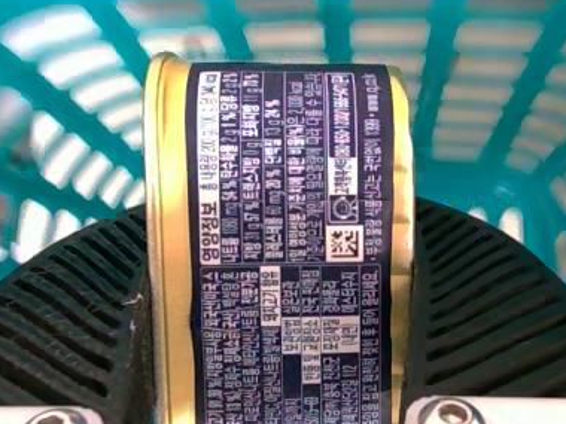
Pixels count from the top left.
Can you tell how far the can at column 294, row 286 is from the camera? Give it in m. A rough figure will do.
0.11 m

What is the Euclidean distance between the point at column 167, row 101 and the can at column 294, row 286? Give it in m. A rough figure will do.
0.04 m

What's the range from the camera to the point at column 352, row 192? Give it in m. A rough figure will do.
0.11 m

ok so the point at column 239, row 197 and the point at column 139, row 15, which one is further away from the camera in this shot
the point at column 139, row 15

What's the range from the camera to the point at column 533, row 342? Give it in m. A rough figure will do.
0.09 m

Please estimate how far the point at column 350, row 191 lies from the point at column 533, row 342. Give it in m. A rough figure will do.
0.04 m

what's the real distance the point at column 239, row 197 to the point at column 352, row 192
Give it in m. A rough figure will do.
0.02 m

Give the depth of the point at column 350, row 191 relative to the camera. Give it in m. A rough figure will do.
0.11 m

